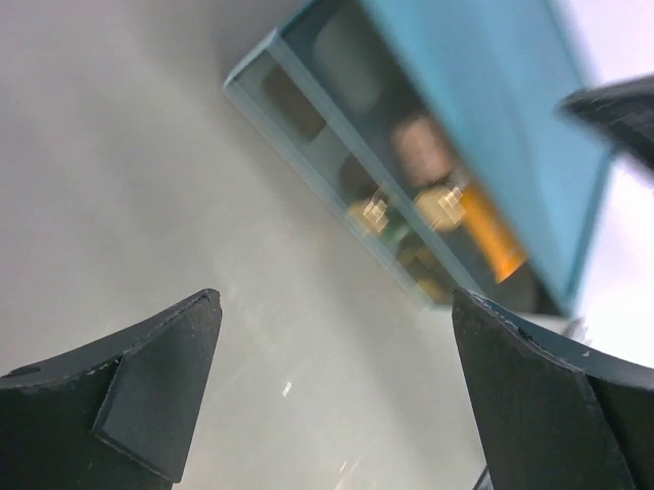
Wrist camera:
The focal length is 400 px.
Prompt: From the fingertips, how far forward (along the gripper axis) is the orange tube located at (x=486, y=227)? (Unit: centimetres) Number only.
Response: 13.8

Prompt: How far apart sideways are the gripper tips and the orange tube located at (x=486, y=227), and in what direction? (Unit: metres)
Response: right: 0.122

